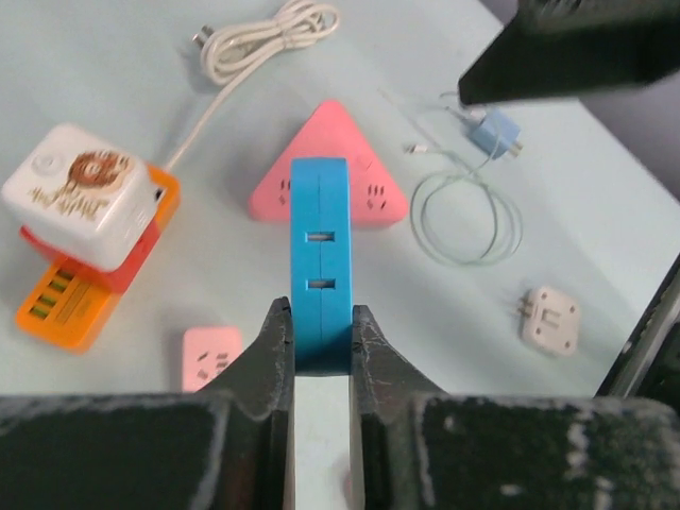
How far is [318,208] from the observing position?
12.5 cm

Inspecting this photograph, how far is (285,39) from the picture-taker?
0.480 m

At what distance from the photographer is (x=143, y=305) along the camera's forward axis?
37.3 cm

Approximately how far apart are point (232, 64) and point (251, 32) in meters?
0.041

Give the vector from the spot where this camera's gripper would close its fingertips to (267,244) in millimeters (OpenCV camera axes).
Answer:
(-64, -29, 274)

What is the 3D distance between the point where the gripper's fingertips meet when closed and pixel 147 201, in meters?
0.178

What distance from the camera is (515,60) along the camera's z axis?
0.629 feet

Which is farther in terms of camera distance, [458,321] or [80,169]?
[458,321]

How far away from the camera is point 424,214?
48.6 centimetres

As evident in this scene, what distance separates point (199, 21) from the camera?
48.2cm

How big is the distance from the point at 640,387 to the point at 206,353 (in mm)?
451

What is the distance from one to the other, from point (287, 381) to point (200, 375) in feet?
0.929

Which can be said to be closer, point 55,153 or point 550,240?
point 55,153

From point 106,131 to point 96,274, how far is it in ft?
0.576

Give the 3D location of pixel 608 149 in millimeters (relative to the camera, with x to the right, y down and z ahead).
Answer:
(358, -141, 610)

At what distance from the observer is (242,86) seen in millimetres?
472

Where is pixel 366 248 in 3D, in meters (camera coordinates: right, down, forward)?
(0.025, -0.007, 0.452)

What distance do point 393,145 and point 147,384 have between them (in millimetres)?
340

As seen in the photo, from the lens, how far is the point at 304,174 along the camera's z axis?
0.127 metres

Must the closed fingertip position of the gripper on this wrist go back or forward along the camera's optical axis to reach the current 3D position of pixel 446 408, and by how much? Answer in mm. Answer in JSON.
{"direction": "back", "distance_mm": 115}

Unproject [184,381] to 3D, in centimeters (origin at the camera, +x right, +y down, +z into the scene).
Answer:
(-11.6, 9.5, 33.9)

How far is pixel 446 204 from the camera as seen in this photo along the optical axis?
500 millimetres

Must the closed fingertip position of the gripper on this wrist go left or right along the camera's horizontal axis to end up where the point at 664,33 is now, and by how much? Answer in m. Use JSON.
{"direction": "right", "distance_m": 0.129}

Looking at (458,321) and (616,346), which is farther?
(616,346)

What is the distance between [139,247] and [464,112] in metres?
0.408

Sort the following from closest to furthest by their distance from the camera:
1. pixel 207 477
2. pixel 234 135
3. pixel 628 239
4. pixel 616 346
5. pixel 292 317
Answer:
pixel 207 477
pixel 292 317
pixel 234 135
pixel 616 346
pixel 628 239

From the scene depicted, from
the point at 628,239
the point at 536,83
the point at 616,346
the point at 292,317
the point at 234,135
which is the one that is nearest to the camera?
the point at 292,317
